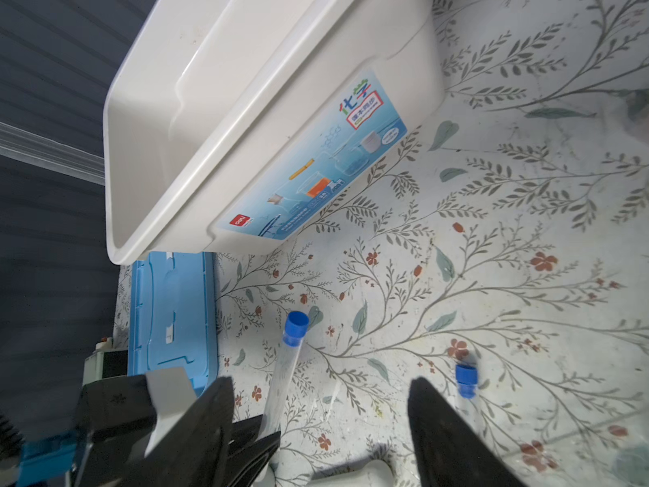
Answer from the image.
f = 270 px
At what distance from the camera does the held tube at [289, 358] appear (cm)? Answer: 19.3cm
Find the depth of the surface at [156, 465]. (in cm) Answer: 6.0cm
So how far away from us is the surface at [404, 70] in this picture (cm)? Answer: 20.0cm
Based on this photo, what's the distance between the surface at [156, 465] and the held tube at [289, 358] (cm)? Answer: 13.7cm
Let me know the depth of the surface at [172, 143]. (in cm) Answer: 35.8cm
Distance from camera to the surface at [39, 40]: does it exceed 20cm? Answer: yes
